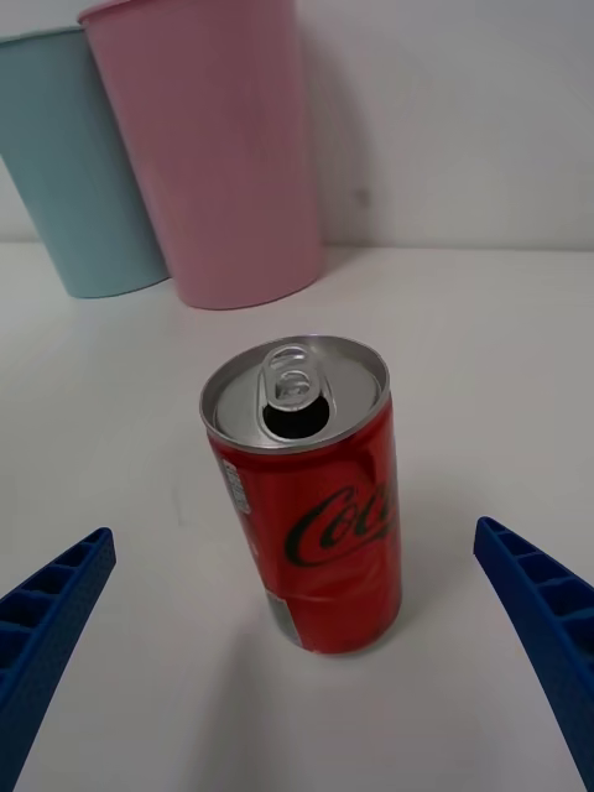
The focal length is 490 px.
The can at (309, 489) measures 4.7 centimetres across.
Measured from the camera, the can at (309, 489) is 12.1 centimetres away.
